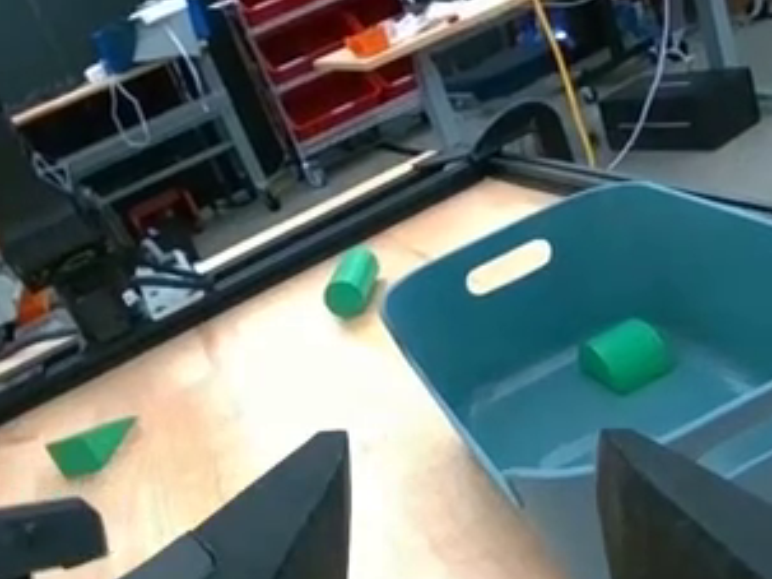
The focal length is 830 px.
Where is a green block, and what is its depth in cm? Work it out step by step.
Position in the image: (85, 452)
Endpoints: (56, 463), (123, 441)
Apparent span = √((123 - 56)² + (463 - 441)²) = 71 px
Physical span ≈ 4.5 cm
Depth = focal length · physical span / apparent span = 830 · 4.5 / 71 = 52.6 cm
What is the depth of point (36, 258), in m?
0.642
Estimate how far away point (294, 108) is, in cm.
395.3
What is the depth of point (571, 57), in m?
3.576
